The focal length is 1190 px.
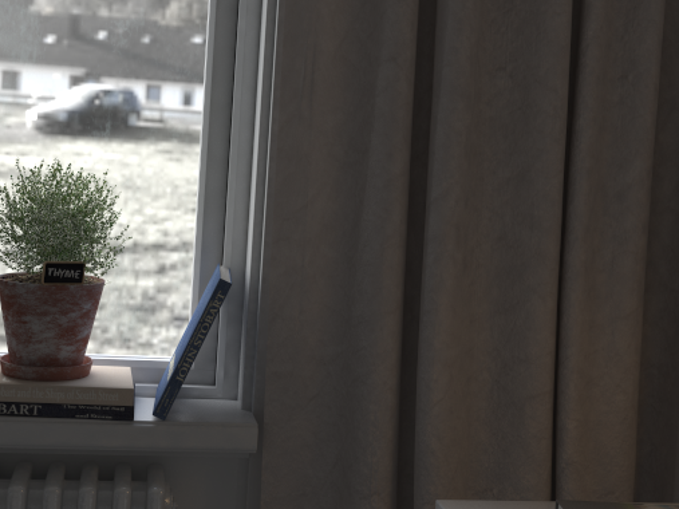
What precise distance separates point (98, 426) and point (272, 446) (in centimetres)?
25

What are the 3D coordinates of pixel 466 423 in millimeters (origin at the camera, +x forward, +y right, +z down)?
(1728, 182, 242)

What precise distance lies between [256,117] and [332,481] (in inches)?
21.9

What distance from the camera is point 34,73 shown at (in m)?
1.82

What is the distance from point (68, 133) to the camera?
1.84 meters

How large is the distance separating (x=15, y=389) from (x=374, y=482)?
519 millimetres

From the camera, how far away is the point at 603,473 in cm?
176

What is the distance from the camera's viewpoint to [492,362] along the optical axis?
1743 millimetres

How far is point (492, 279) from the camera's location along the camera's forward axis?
174 centimetres

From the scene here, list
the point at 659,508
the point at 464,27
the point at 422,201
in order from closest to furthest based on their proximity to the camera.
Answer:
the point at 659,508
the point at 464,27
the point at 422,201

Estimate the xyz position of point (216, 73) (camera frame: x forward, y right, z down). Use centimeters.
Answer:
(185, -19, -28)

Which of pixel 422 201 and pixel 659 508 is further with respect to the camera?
pixel 422 201

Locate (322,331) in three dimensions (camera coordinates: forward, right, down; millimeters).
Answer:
(1727, -25, 111)

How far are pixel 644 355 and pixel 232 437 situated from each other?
25.1 inches

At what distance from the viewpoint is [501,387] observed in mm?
1740

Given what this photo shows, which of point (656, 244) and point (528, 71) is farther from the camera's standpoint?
point (656, 244)

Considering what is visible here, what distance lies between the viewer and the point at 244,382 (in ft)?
5.92

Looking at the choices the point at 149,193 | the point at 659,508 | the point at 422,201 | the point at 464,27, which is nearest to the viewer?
the point at 659,508

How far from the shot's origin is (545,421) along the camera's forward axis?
1.73 meters

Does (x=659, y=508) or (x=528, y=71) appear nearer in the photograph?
(x=659, y=508)

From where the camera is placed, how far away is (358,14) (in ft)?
5.54

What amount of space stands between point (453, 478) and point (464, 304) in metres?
0.24

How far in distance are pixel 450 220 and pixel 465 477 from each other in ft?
1.23
